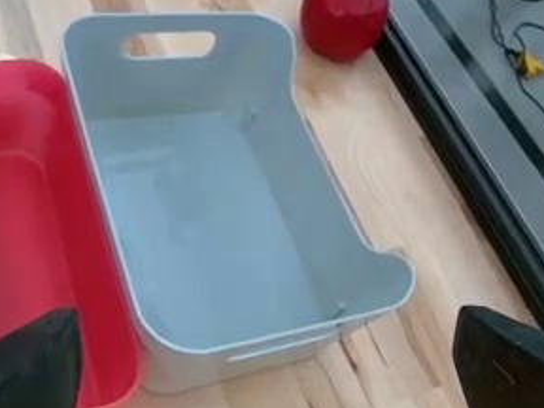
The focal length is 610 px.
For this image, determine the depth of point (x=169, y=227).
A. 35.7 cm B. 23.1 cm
A
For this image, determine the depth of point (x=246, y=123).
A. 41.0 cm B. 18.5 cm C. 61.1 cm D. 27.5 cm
A
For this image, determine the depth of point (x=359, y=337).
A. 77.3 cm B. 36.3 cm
B
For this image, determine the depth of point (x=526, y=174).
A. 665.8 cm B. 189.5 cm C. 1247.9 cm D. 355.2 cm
B
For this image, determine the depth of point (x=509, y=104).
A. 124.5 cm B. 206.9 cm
B
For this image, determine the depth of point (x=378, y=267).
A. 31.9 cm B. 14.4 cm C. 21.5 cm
A
